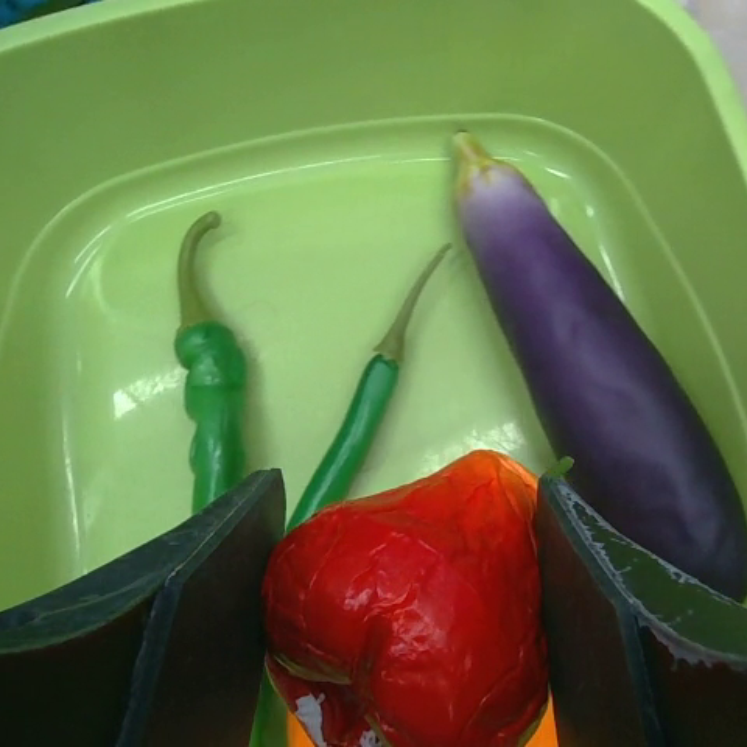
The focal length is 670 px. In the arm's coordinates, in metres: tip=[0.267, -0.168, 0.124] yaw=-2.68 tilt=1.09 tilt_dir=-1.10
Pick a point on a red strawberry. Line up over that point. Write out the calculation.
Red strawberry: pixel (414, 599)
Going straight down, the gripper lands at: (410, 487)
Error right in the image ≈ 0.003 m
Error up in the image ≈ -0.021 m
Image right, in the arm's axes = (cos(yaw), sin(yaw)) = (cos(-2.68), sin(-2.68)) = (-0.895, -0.445)
Image up, in the arm's axes = (-sin(yaw), cos(yaw)) = (0.445, -0.895)
Move = error right · image right + error up · image up = 0.003 · (-0.895, -0.445) + (-0.021) · (0.445, -0.895) = (-0.012, 0.017) m
Target = tip + move = (0.267, -0.168) + (-0.012, 0.017) = (0.255, -0.151) m
Length of the move = √((-0.012)² + 0.017²) = 0.021 m
Already lined up (within 0.02 m)? 0.021 ≥ 0.02, so no
